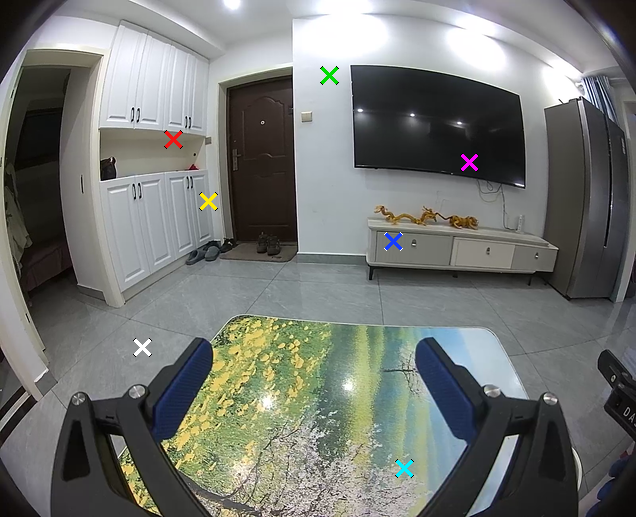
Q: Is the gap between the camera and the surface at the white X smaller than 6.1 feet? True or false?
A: true
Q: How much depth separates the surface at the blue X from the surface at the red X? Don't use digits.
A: one foot
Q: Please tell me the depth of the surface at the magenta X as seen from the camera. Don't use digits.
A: five feet
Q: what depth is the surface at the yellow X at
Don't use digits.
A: eight feet
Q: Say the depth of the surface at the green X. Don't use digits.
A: five feet
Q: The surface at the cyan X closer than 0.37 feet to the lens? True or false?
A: false
